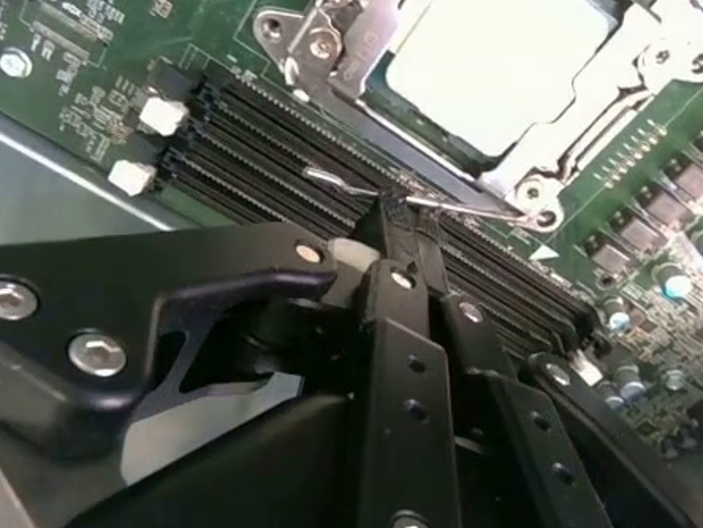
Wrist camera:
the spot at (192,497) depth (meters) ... 0.06
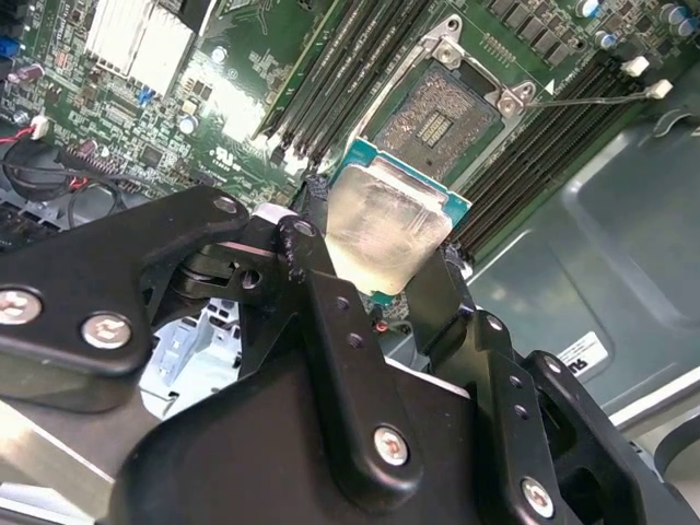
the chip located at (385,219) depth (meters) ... 0.14
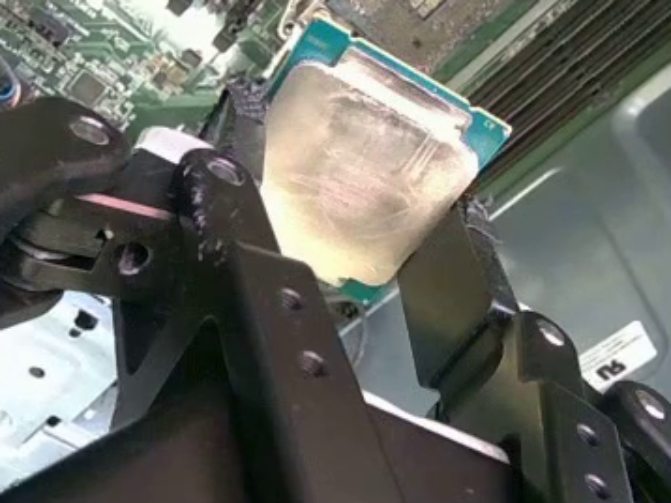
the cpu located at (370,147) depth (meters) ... 0.14
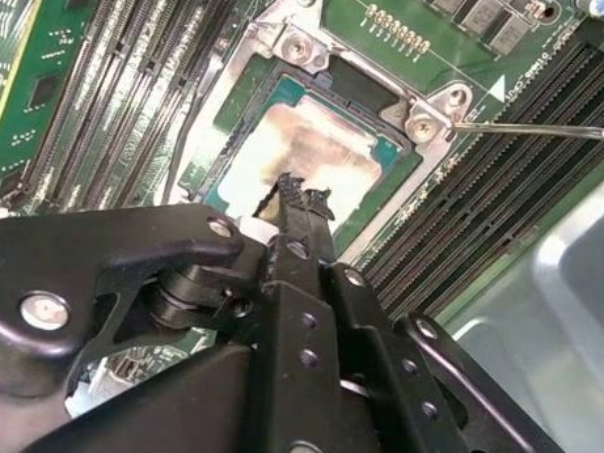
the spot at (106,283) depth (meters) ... 0.08
